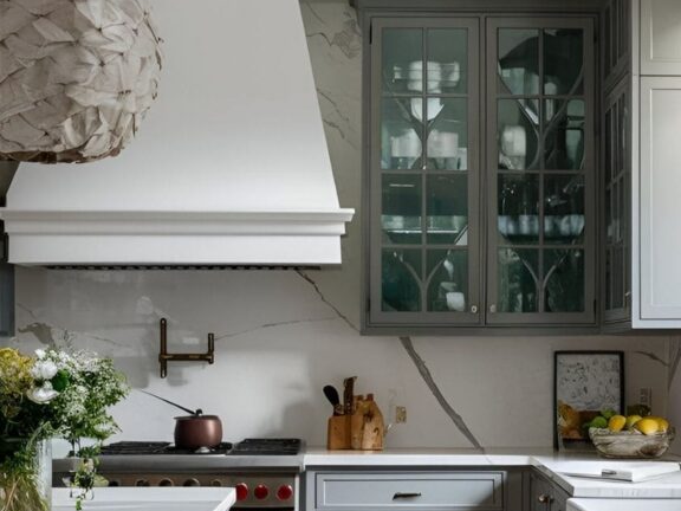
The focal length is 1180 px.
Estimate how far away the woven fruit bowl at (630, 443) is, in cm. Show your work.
Edges: (590, 440), (671, 442)
Physical span ≈ 30.7 cm
Apparent span = sqrt((671 - 590)^2 + (442 - 440)^2) = 81 px
Depth = focal length * physical span / apparent span = 1180 * 30.7 / 81 = 447.2 cm
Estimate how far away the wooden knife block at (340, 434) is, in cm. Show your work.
Edges: (339, 413), (339, 451)
Physical span ≈ 16.2 cm
Apparent span = 451 - 413 = 38 px
Depth = focal length * physical span / apparent span = 1180 * 16.2 / 38 = 503.1 cm
